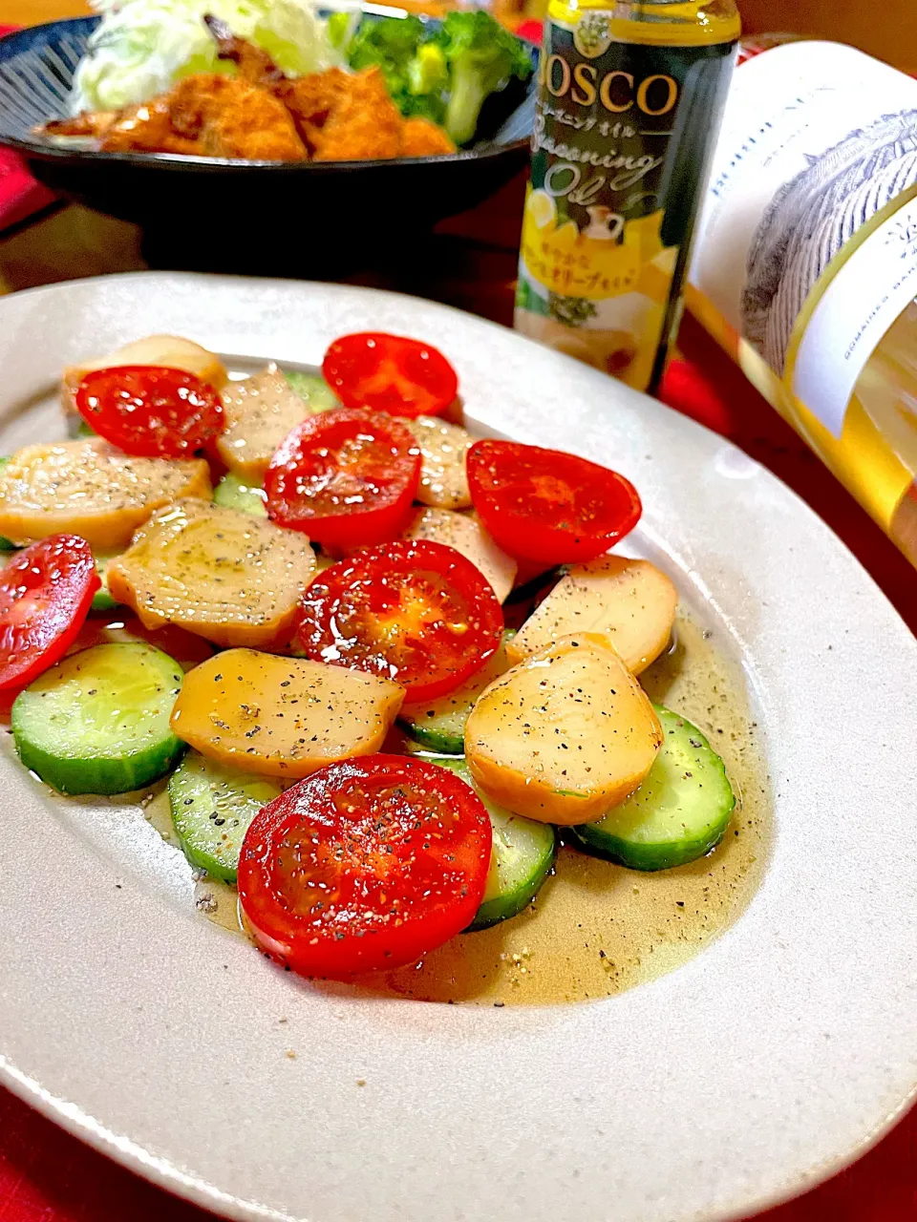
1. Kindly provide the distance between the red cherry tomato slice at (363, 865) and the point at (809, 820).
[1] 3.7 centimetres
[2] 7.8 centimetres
[2] 7.8 centimetres
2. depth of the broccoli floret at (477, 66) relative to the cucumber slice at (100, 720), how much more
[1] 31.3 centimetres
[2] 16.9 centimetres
[2] 16.9 centimetres
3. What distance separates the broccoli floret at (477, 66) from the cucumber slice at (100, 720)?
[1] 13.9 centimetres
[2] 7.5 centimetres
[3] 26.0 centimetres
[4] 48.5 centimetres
[3] 26.0 centimetres
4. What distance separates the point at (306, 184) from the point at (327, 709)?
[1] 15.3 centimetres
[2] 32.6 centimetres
[1] 15.3 centimetres
